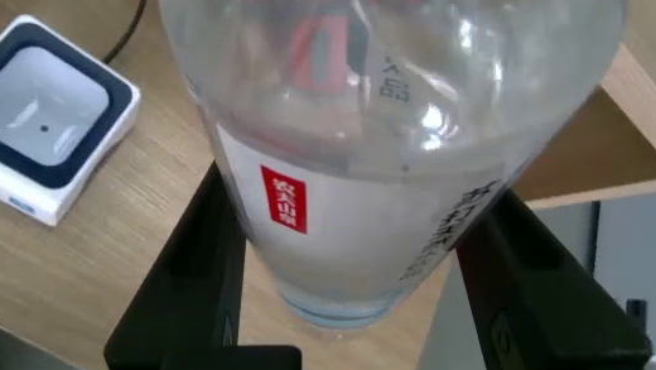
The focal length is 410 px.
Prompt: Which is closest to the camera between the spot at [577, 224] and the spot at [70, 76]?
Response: the spot at [70, 76]

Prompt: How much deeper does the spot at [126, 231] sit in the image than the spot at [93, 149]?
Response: 0.055 m

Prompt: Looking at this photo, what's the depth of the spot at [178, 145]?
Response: 0.375 m

